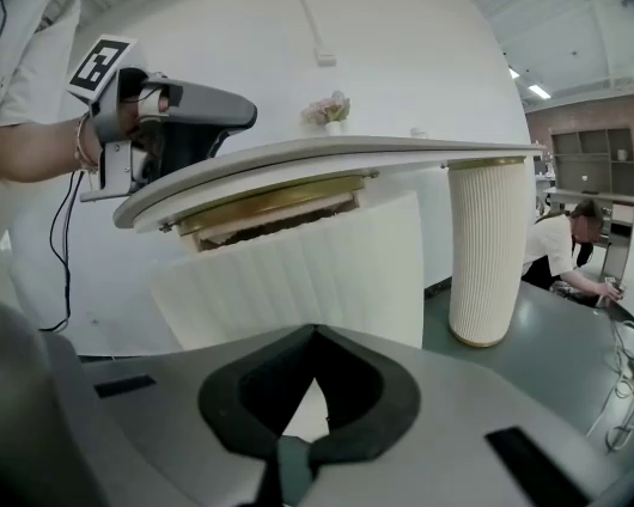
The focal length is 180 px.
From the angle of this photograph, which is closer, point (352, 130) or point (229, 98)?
point (229, 98)

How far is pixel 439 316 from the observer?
806 mm

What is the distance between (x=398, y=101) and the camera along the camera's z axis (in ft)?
2.20

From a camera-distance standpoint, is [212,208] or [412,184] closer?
[212,208]

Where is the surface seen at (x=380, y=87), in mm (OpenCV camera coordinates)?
(306, -787, 641)

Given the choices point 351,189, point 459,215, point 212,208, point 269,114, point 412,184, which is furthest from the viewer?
point 412,184

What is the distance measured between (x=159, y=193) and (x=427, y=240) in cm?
105.6

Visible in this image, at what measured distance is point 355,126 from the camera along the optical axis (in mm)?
679

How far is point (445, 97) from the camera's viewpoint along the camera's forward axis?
69.1 centimetres

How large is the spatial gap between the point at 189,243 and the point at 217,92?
0.20 meters

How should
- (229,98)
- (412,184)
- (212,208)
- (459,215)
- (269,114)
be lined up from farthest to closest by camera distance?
1. (412,184)
2. (269,114)
3. (459,215)
4. (212,208)
5. (229,98)

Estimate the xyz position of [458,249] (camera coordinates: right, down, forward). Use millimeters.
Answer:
(528, -9, 575)

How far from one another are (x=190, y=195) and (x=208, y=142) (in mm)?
67

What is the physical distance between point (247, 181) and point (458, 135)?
124.7 cm

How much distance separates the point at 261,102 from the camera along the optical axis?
1.941ft

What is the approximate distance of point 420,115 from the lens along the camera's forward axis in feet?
2.31

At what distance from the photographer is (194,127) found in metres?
0.13

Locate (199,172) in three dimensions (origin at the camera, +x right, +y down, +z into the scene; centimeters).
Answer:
(-8.3, -5.5, 10.7)

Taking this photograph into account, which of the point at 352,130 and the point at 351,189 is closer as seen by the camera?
the point at 351,189

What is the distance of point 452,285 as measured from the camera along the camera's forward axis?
66.0 cm

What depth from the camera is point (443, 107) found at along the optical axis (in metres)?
0.70

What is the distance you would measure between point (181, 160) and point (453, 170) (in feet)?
2.37

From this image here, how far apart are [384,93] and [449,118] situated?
0.43 metres
